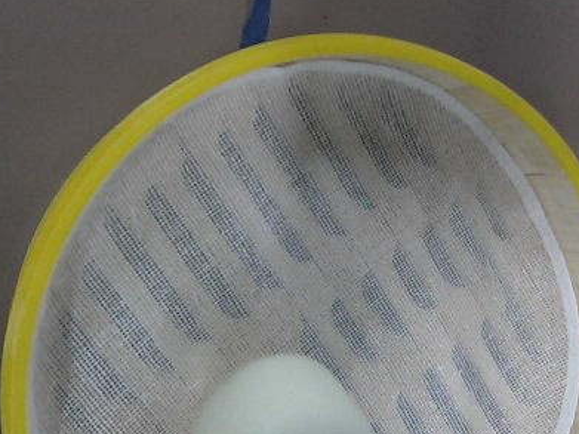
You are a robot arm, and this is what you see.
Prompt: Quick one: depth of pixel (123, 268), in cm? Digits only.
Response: 23.3

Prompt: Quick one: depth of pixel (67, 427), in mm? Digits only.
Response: 226

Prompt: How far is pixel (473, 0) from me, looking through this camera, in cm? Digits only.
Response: 29.8

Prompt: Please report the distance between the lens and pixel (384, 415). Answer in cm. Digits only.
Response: 26.9

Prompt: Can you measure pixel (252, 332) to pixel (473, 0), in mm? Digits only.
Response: 171

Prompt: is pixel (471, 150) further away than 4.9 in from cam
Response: Yes

